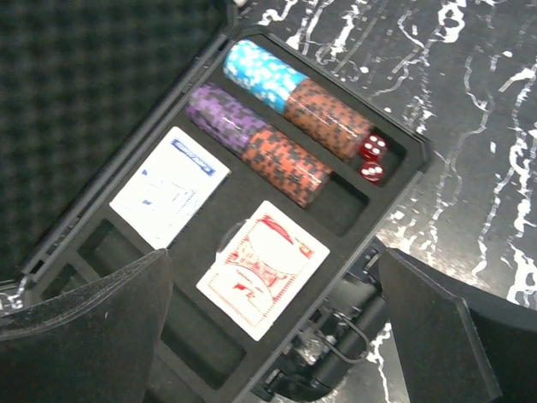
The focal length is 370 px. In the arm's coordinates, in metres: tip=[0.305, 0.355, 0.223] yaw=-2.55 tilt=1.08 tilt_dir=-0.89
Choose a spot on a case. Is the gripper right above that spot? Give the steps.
Case: at (58, 81)
Spot straight below the gripper: (307, 269)
Offset right in the image ≈ -0.202 m
Offset up in the image ≈ 0.156 m
Image right, in the arm's axes = (cos(yaw), sin(yaw)) = (cos(-2.55), sin(-2.55)) = (-0.830, -0.558)
Image up, in the arm's axes = (-sin(yaw), cos(yaw)) = (0.558, -0.830)
Move = offset right * image right + offset up * image up = -0.202 * (-0.830, -0.558) + 0.156 * (0.558, -0.830) = (0.255, -0.017) m
Goal = tip + move = (0.305, 0.355) + (0.255, -0.017) = (0.560, 0.338) m
Length of the move = sqrt(0.255^2 + (-0.017)^2) = 0.256 m
Lined up (within 0.02 m)? 0.256 >= 0.02, so no
